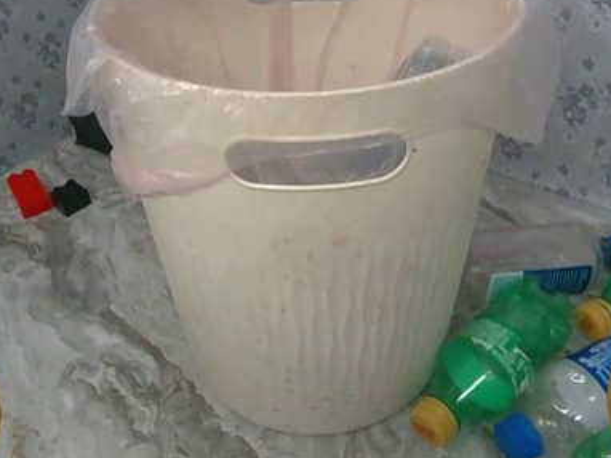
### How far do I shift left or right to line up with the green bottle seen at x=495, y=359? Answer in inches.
Maybe 5.5 in right.

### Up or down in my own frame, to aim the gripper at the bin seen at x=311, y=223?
The gripper should go down.

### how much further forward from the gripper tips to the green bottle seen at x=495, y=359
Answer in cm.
Around 26.3 cm to go.

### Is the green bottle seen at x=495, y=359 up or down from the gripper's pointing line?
Shift down.

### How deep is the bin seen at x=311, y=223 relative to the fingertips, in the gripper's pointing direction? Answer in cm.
The bin seen at x=311, y=223: 20.8 cm.

